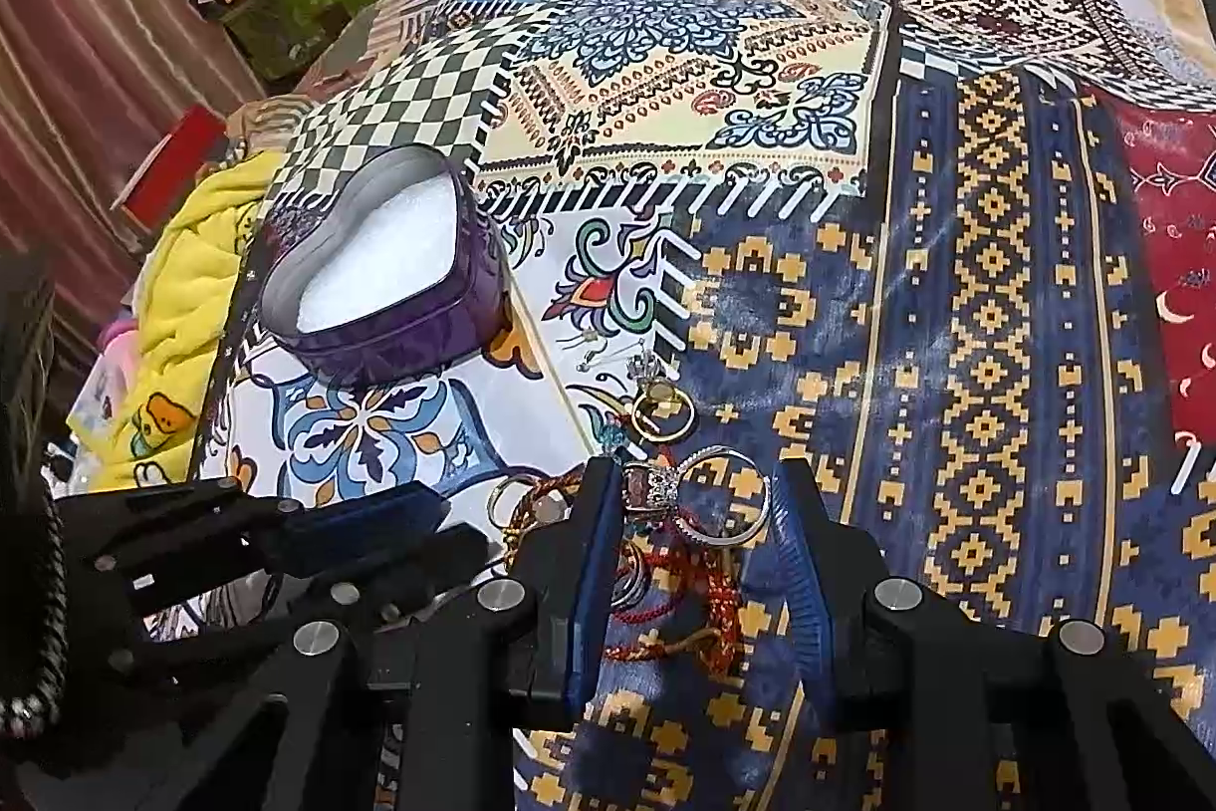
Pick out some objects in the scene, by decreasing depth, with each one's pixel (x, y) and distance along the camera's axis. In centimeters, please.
yellow cloth: [188, 280], 42.0 cm
purple heart-shaped box: [427, 330], 19.6 cm
silver ring: [630, 589], 15.4 cm

